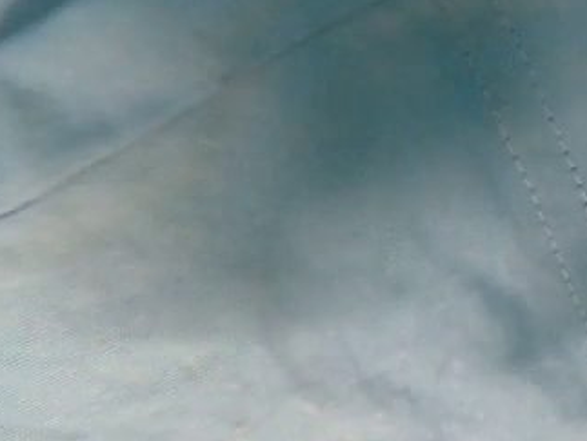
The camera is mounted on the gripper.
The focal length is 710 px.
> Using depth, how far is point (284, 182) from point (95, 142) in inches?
roughly 1.1 in
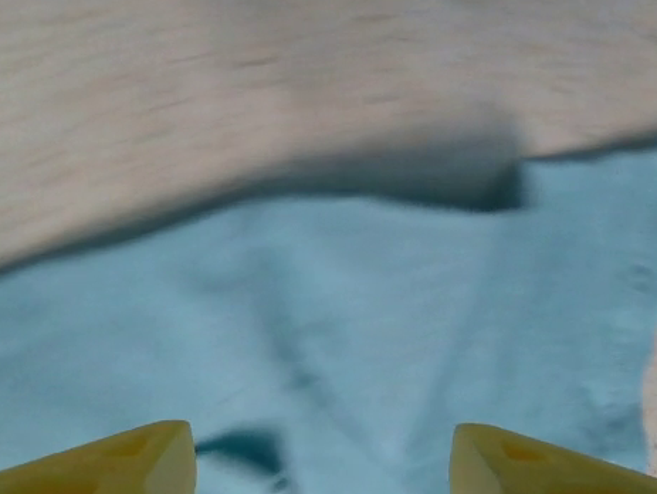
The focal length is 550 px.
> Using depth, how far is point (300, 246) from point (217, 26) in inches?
roughly 2.8 in
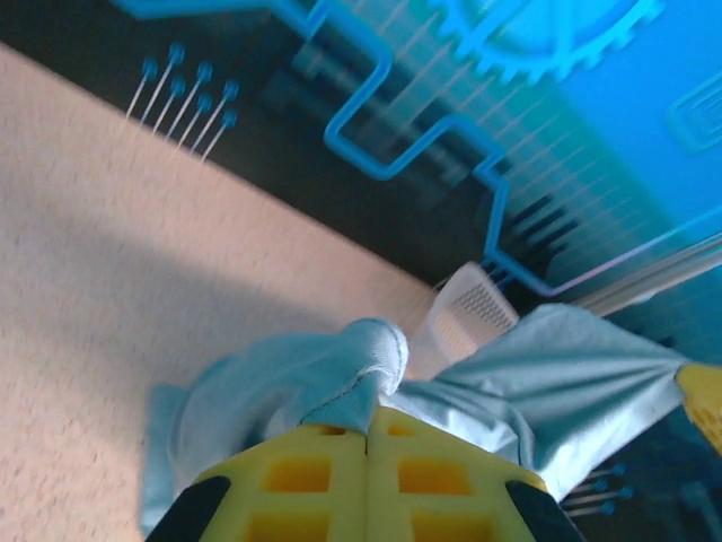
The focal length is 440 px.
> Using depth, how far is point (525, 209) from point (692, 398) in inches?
roughly 19.6 in
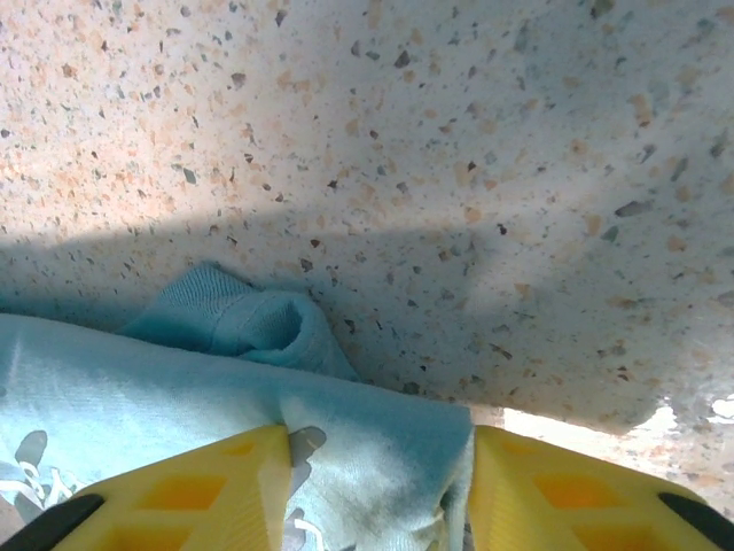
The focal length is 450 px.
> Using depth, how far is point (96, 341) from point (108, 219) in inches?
roughly 1.4 in
